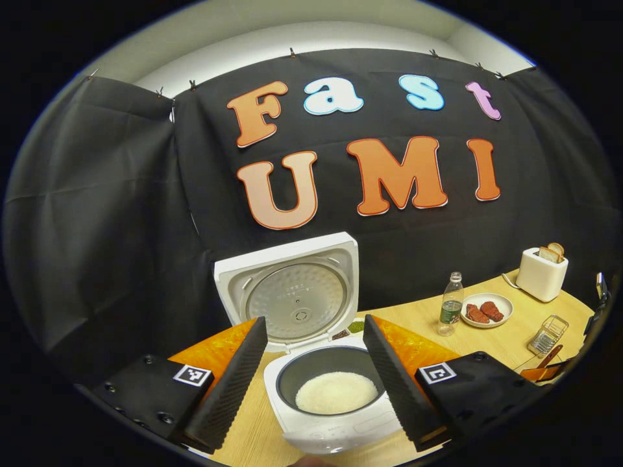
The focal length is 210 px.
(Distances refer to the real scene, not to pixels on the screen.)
> How far are the point at (353, 112) and the point at (346, 106) from each other?
0.040 meters
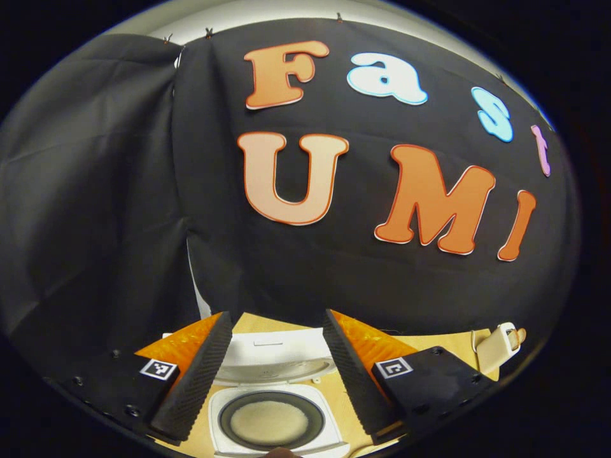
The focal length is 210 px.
> How far are the point at (435, 156) and the point at (217, 301) from each other?
1.123 meters
